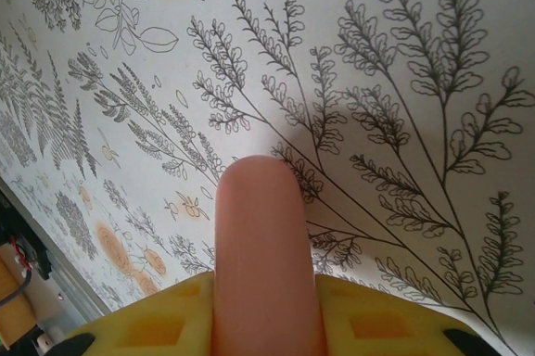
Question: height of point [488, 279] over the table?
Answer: 0 mm

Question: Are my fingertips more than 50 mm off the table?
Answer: no

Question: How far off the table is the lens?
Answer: 73 mm

